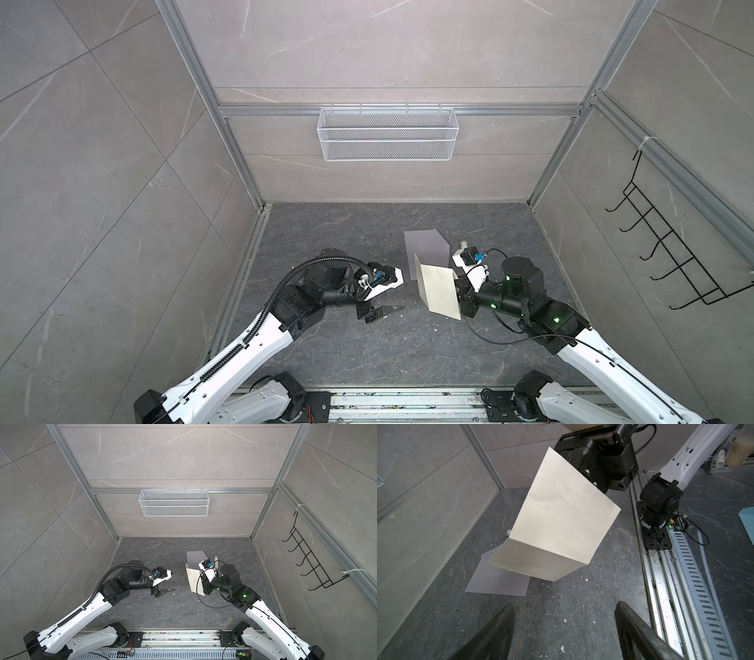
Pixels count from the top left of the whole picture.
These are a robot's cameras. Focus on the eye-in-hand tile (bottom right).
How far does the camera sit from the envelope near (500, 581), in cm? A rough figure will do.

Approximately 43 cm

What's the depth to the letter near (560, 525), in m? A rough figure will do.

Approximately 0.16 m

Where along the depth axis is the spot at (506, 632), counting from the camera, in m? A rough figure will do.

Approximately 0.08 m

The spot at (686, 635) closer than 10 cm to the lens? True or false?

False

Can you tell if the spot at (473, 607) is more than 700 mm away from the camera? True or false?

False

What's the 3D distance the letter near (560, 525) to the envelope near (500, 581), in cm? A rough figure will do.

Approximately 37 cm

